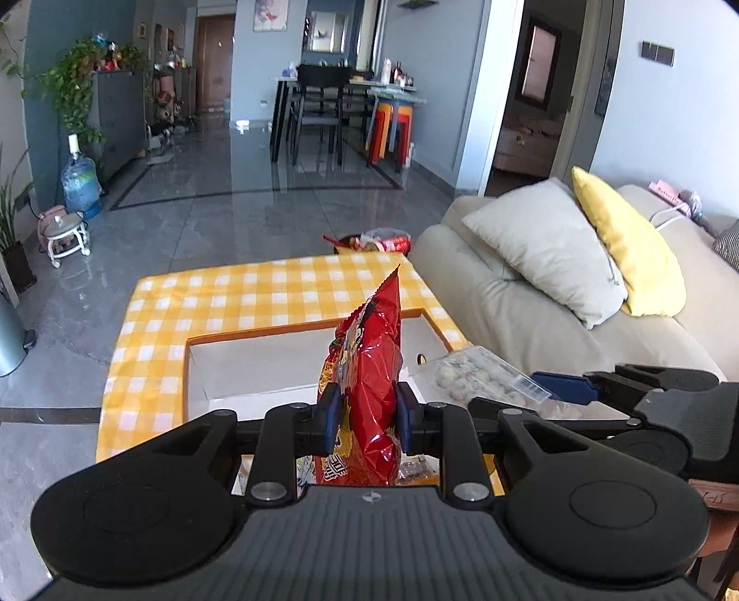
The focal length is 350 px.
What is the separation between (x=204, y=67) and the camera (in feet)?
12.83

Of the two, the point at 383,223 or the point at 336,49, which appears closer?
the point at 383,223

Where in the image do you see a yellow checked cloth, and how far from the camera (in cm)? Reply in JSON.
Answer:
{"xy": [259, 289], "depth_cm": 60.9}

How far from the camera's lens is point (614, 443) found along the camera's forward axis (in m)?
0.11

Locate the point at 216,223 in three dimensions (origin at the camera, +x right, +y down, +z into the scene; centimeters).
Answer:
(-83.3, -45.7, 168.8)

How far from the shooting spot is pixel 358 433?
12.2 centimetres

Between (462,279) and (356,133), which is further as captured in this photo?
(356,133)

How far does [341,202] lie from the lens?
2062mm

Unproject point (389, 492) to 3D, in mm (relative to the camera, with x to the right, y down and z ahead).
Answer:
(3, 36, 61)

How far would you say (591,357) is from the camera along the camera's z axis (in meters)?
0.57

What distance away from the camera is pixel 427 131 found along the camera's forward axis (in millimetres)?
2533

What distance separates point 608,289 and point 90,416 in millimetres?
1384

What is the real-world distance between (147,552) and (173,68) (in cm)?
556.2

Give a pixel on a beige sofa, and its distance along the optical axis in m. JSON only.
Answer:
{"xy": [531, 296], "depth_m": 0.715}

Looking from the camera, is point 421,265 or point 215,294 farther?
point 421,265

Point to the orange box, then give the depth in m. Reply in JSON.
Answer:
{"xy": [259, 335], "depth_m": 0.373}

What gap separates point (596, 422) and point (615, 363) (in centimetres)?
56.9

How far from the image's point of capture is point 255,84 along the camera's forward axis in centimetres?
355.6

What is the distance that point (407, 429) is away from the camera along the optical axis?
103 mm

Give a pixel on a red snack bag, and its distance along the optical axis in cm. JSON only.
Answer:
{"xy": [367, 375], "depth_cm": 13.1}

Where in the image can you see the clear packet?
(476, 377)

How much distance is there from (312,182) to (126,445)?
223.2cm
